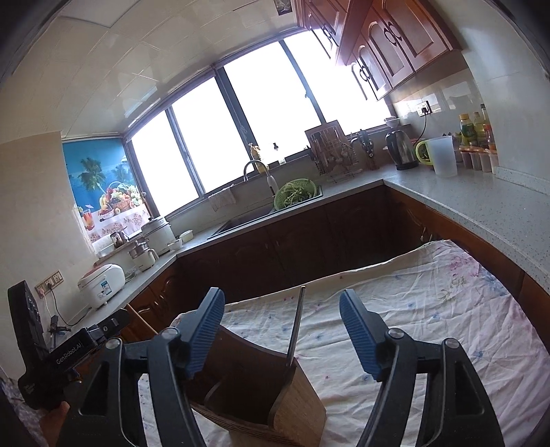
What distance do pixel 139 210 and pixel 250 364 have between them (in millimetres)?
2327

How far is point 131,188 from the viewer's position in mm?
1864

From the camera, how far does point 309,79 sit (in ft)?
4.85

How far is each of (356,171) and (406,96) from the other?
760 millimetres

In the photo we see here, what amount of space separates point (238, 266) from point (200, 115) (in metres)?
1.53

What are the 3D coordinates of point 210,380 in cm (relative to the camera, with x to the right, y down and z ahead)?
(-8.2, 17.2, 19.9)

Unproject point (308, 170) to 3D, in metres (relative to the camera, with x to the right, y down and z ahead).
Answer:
(0.222, -0.507, 1.585)

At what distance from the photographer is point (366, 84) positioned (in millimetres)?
1148

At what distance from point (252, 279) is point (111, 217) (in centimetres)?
149.7

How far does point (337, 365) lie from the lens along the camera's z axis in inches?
10.79

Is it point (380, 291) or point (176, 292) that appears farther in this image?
point (176, 292)

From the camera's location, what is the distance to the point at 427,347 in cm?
6.4

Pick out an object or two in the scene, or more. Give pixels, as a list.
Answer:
- thin metal utensil handle (296, 326)

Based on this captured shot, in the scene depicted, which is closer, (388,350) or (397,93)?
(388,350)

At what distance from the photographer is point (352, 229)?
113.8cm

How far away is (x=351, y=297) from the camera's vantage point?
0.10 m

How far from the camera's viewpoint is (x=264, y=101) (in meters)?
1.61
